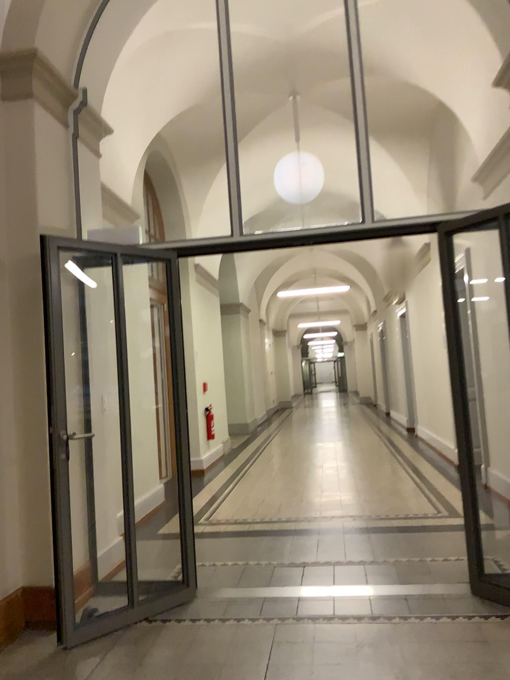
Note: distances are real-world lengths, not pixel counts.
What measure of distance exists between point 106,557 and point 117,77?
3402 mm

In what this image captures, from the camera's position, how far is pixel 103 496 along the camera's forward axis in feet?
12.9

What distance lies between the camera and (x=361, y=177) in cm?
353

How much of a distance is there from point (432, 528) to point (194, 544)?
1.84 m

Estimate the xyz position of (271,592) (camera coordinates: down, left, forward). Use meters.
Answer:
(1.53, -0.10, 3.33)

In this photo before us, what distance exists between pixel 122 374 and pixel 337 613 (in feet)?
6.56

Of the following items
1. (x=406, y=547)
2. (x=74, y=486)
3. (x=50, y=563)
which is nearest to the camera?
(x=50, y=563)

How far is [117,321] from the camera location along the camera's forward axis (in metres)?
3.55

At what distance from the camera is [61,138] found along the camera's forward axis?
3.63m

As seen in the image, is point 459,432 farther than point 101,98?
No

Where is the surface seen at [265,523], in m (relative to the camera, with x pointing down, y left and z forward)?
(1.60, -0.10, 4.73)

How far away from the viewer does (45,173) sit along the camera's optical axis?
3.53 metres

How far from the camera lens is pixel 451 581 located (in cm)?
330

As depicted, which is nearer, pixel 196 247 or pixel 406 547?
pixel 196 247

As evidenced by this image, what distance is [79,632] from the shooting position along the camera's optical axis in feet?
9.43

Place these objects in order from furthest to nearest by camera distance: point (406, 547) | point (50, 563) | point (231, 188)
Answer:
1. point (406, 547)
2. point (231, 188)
3. point (50, 563)

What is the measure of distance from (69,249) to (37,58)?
1.28 metres

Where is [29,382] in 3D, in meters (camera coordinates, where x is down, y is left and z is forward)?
(0.29, 1.30, 3.25)

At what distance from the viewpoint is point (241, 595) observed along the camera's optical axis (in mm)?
3318

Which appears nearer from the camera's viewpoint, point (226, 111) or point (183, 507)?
point (183, 507)

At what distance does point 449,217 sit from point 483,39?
1.93 m

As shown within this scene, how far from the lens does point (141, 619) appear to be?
119 inches

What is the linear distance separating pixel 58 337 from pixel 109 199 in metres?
1.29
